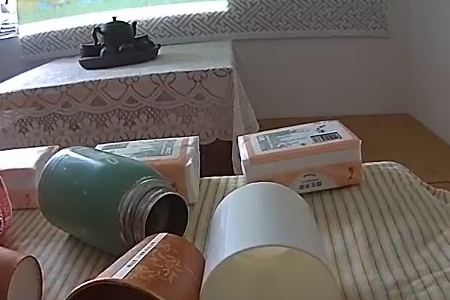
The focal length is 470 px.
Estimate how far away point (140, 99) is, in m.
1.120
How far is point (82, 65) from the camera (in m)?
1.328
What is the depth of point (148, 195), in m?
0.331
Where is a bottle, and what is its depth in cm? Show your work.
Pixel: (101, 198)
Opposite edges: (91, 244), (134, 159)
Size in pixels = sqrt((134 - 91)**2 + (244 - 159)**2) = 95 px
True size ~ 7.3 cm
Distance = focal length * true size / size in pixels = 470 * 7.3 / 95 = 36.1 cm
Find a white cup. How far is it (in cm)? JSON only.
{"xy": [270, 291], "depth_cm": 24.1}
